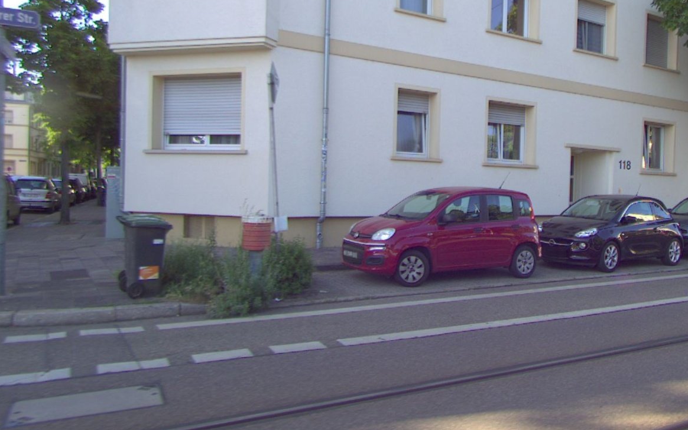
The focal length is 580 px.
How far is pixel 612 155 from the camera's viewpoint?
1616 cm

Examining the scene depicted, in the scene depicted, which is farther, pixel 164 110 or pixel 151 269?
pixel 164 110

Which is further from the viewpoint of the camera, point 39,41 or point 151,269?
point 39,41

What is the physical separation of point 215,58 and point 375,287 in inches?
233

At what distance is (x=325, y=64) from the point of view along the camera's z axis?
39.3 ft

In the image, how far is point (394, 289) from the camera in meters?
8.63

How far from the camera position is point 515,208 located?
33.3 ft

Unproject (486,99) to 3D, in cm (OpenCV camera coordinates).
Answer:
(361, -280, 1435)

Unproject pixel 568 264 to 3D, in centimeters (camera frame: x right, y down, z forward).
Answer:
(455, 96, 1136)

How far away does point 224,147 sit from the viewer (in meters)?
11.8

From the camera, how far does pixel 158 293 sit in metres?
7.41

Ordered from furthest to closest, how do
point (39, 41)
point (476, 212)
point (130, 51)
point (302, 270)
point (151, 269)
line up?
point (39, 41) → point (130, 51) → point (476, 212) → point (302, 270) → point (151, 269)

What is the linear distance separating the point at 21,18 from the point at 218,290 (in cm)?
386

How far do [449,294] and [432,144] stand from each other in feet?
18.9

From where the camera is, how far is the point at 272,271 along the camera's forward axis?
7.62 metres

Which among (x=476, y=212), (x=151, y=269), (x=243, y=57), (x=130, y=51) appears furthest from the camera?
(x=130, y=51)

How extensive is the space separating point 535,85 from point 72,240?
11410mm

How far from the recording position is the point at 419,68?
1300 centimetres

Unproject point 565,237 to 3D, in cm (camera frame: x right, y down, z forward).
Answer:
(434, 44, 1101)

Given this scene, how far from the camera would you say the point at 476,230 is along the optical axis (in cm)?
955

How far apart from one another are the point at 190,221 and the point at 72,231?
4.37 meters

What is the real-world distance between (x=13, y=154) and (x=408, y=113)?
85.9 metres

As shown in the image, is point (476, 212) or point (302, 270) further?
point (476, 212)
